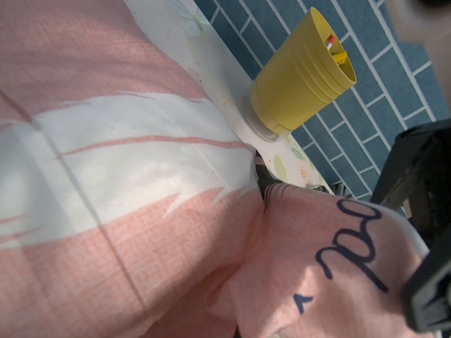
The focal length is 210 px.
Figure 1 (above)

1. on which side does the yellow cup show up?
right
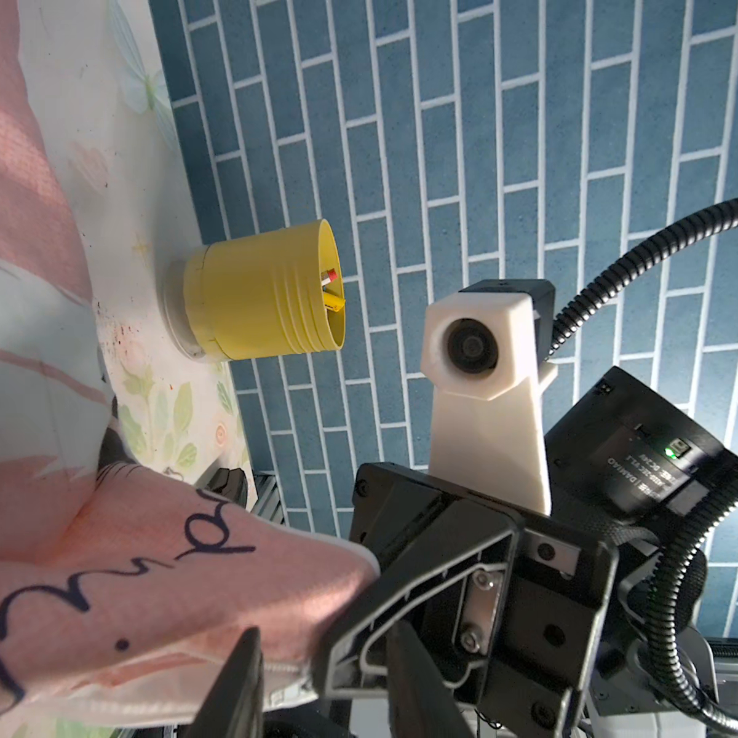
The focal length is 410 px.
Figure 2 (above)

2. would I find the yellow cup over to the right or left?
left
